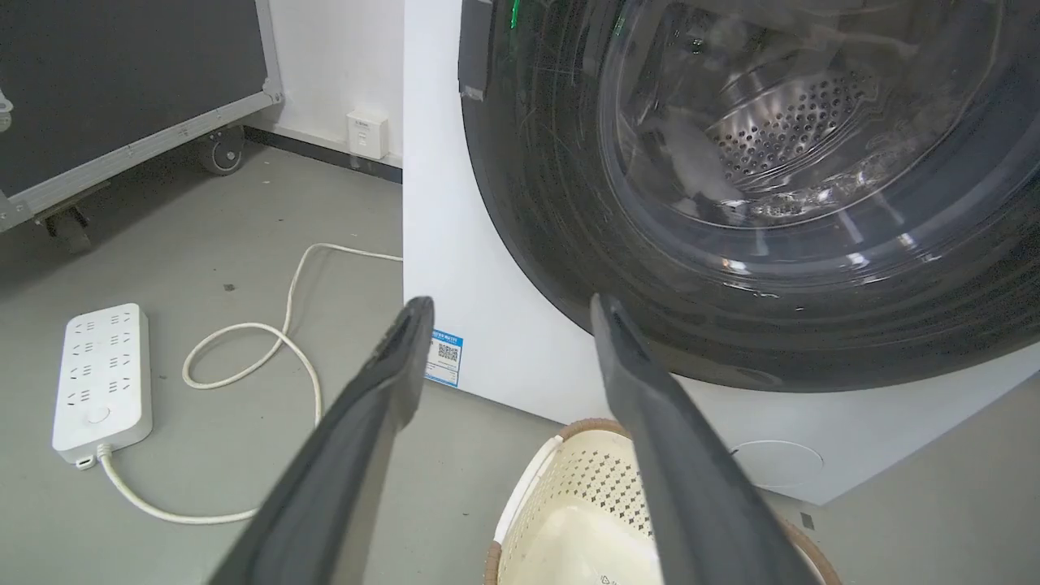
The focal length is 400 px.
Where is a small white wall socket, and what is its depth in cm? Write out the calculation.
Position in the image: (367, 134)
Endpoints: (367, 111), (367, 158)
Size in the image = 158 - 111 = 47 px
True size ≈ 11.5 cm
Depth = focal length * true size / size in the image = 400 * 11.5 / 47 = 97.9 cm
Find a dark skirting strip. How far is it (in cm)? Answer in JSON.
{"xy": [325, 155], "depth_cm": 108.1}
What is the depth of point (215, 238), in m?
0.793
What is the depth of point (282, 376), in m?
0.581
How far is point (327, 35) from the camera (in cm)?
87.0
